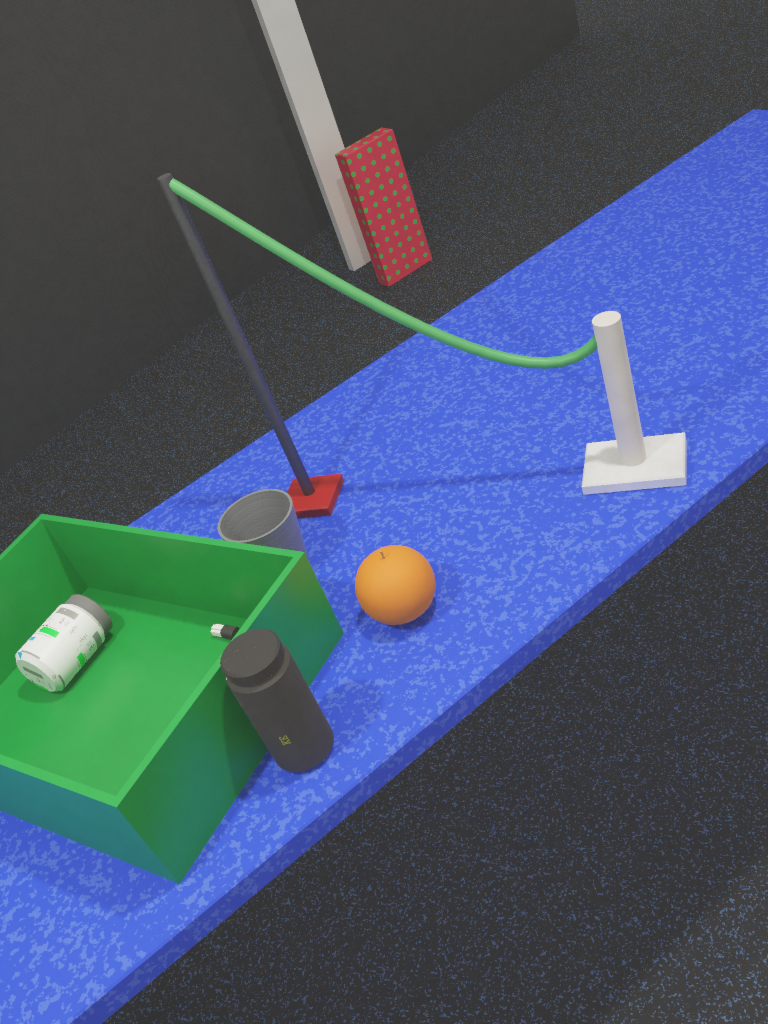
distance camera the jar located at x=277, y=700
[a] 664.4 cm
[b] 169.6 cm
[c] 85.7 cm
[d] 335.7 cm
c

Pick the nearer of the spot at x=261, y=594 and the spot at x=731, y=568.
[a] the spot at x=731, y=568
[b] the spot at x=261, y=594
b

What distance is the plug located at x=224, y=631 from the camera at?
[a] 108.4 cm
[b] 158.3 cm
a

